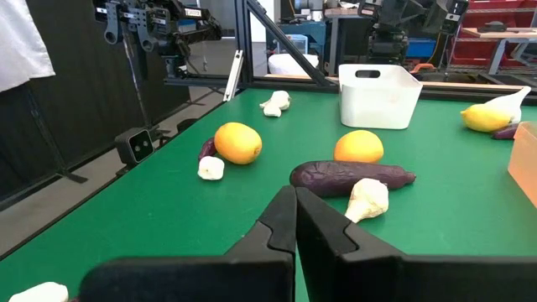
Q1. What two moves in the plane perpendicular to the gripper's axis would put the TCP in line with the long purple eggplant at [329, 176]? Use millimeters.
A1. The gripper should go 59 millimeters right and 83 millimeters down.

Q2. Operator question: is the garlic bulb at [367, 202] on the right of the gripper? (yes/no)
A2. Yes.

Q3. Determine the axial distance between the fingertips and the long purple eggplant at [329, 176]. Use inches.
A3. It's 7.5 inches.

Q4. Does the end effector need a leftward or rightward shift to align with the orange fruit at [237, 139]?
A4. Left.

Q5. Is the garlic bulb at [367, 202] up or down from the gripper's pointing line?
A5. For pointing at the garlic bulb at [367, 202], the required vertical shift in the end effector's frame is down.

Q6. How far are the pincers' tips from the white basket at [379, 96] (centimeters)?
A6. Approximately 42.4 centimeters.

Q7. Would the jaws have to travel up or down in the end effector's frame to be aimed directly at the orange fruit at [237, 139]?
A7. To aim directly at the orange fruit at [237, 139], the end effector must shift, in its own frame, down.

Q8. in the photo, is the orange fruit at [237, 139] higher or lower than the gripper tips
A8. In the photo, the orange fruit at [237, 139] appears higher than the gripper tips.

